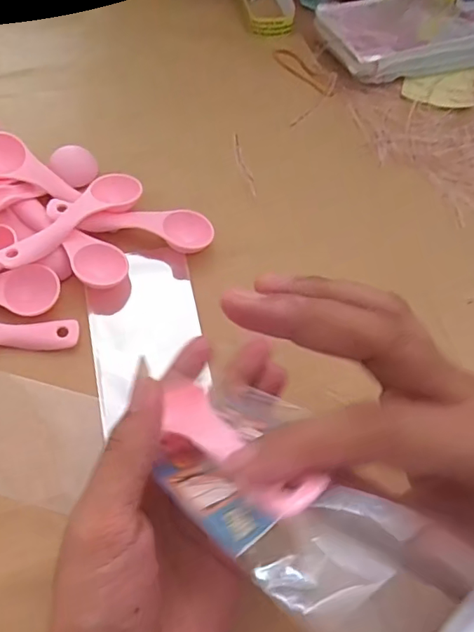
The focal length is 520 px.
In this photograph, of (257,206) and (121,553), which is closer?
(121,553)

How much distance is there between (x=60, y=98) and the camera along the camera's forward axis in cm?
43.3

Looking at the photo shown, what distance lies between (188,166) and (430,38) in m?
0.243

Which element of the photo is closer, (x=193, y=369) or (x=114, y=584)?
(x=114, y=584)

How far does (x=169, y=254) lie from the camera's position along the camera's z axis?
0.371 metres

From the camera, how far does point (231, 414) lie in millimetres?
245

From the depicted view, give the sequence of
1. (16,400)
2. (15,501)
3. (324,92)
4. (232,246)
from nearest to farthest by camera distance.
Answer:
(15,501)
(16,400)
(232,246)
(324,92)

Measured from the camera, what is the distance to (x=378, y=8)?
0.493 metres

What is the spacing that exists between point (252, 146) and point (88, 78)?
0.157 meters

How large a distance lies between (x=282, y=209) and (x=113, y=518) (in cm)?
26.3

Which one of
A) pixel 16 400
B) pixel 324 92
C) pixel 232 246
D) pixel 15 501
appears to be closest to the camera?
pixel 15 501

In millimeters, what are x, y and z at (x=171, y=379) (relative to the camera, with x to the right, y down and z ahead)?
(-35, 34, 270)

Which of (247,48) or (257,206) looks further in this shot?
(247,48)

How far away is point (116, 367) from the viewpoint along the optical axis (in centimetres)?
31.9

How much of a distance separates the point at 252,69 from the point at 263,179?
0.432 feet

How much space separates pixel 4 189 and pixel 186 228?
0.419ft

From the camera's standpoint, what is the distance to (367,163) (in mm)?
423

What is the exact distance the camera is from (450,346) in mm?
361

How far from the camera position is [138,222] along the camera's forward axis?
0.356 m

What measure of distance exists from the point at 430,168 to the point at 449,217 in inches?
1.84

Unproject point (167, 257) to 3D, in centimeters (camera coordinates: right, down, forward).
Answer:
(-5.1, -4.1, 37.2)

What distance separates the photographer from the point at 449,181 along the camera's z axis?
42.5cm

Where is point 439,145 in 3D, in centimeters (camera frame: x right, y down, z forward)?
(16.1, -13.5, 44.6)
